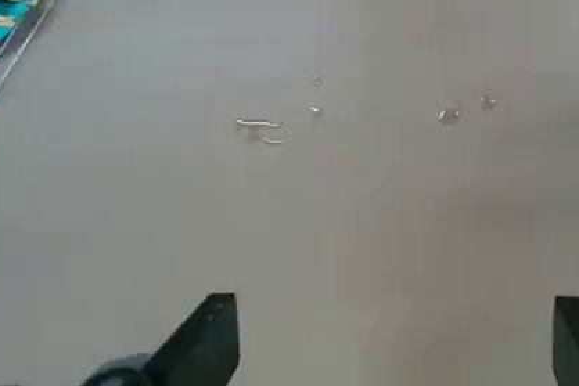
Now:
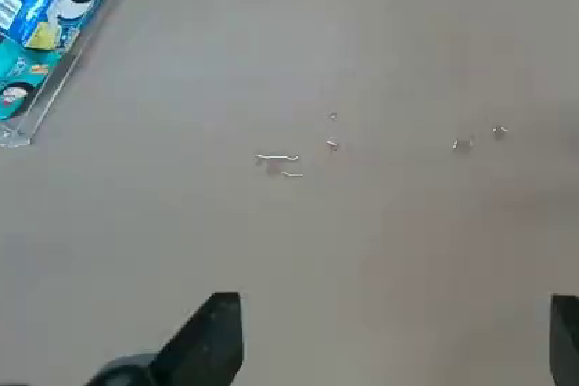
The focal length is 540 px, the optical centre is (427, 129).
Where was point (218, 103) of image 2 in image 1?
[197, 64]
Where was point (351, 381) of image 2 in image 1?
[329, 353]
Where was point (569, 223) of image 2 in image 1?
[554, 196]
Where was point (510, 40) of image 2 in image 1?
[500, 9]
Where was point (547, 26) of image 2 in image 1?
out of view
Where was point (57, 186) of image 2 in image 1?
[22, 147]
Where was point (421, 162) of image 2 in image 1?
[407, 131]
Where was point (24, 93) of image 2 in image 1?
out of view
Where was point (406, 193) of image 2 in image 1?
[391, 162]
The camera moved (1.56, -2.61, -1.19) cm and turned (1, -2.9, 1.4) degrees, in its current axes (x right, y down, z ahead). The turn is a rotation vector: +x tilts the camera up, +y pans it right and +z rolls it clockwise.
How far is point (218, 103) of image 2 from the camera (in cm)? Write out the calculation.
Same point in image 1: (197, 64)
Lens distortion: small
Without the rotation = (197, 64) rotated by (-1, 2.9, -1.4) degrees = (228, 80)
Shift in y = 80 − 103 = -23 px
Pixels from centre = 80 − 129 = -49 px
Depth = (focal length × move down − pixels from centre × move ahead) ÷ shift = (540 × (-2.61) − (-49) × (-1.19)) ÷ (-23) = (-1409.4 − 58.31) ÷ (-23) = -1467.71 ÷ (-23) = 63.8 cm
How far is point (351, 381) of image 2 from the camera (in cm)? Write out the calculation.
Same point in image 1: (329, 353)
Lens distortion: small
Without the rotation = (329, 353) rotated by (-1, 2.9, -1.4) degrees = (362, 364)
Shift in y = 364 − 381 = -17 px
Pixels from centre = 364 − 129 = 235 px
Depth = (focal length × move down − pixels from centre × move ahead) ÷ shift = (540 × (-2.61) − 235 × (-1.19)) ÷ (-17) = (-1409.4 − (-279.65)) ÷ (-17) = -1129.75 ÷ (-17) = 66.5 cm
